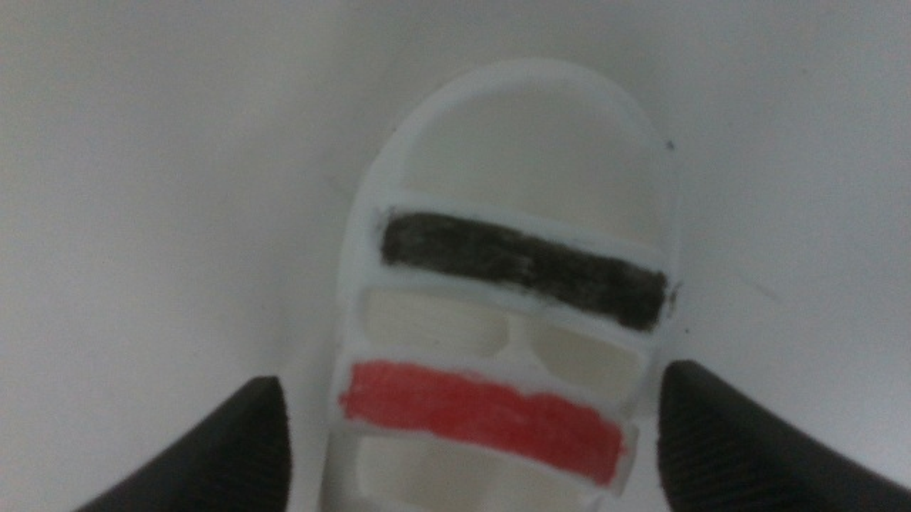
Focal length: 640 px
- fingertips to the shoe at pixel (513, 300), full move in tool frame pls
Answer in inches.
= 0.2 to the right; 1.3 up; 0.7 back
- Straight-line distance, gripper fingertips to the red strap at pixel (484, 417), in inches? Number only.
= 1.3
- tool tip to the dark strap at pixel (525, 266), in tool frame
Answer in inches.
= 0.2 to the right; 1.5 up; 0.6 back
